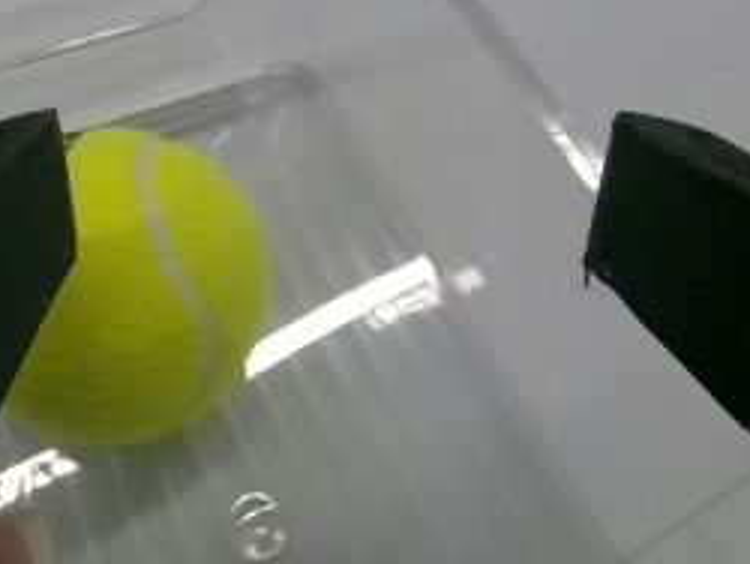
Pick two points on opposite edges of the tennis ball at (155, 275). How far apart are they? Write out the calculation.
Physical size ≈ 6.6 cm
Opposite edges: (115, 441), (186, 147)
Size in pixels = √((186 − 115)² + (441 − 147)²) = 302 px
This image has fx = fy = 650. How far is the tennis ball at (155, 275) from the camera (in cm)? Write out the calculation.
Depth = focal length × physical size ÷ size in pixels = 650 × 6.6 ÷ 302 = 14.2 cm
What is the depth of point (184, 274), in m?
0.14
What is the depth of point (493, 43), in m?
0.23
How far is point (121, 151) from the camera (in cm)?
14.1
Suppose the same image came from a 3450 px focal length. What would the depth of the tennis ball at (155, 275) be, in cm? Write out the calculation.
Depth = focal length × physical size ÷ size in pixels = 3450 × 6.6 ÷ 302 = 75.4 cm
